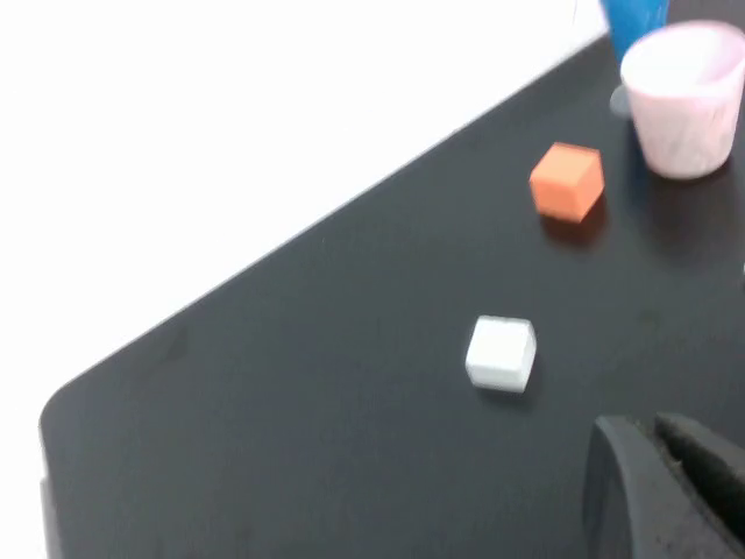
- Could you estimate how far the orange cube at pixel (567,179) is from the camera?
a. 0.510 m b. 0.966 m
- a
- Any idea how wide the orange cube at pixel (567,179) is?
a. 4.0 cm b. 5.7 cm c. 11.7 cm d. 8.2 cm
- b
